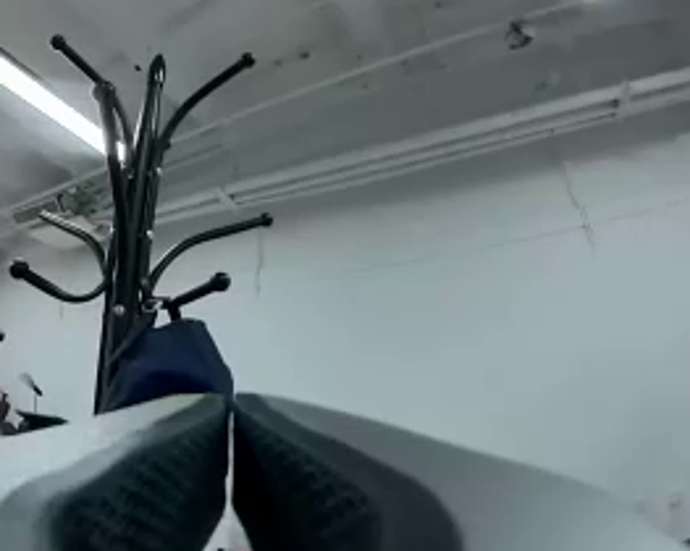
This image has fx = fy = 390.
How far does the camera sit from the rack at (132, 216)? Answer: 44 cm
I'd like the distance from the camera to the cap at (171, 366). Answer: 34 cm
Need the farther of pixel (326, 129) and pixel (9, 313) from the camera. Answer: pixel (9, 313)
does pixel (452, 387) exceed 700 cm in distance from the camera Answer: no
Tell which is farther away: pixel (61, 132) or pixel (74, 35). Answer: pixel (61, 132)
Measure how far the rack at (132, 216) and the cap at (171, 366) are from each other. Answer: 22 cm
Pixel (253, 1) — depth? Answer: 244 cm
